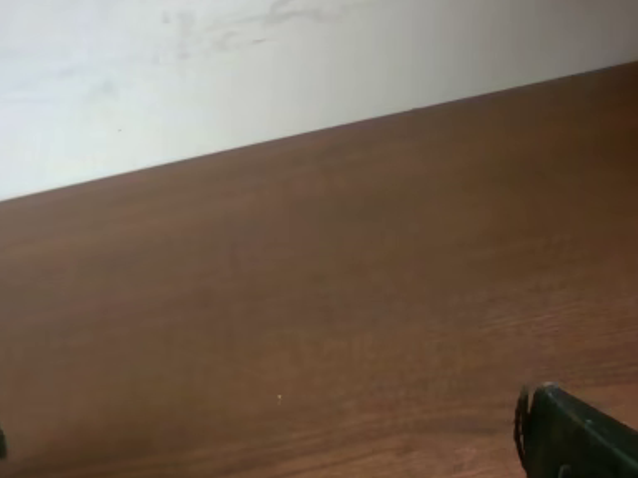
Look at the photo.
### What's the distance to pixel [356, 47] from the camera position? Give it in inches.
23

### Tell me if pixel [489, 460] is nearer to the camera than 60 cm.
Yes

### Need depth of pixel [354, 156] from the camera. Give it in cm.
56

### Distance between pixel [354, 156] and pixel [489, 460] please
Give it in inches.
14

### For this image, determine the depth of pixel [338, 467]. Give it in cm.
27

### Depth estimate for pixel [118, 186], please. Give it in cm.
57

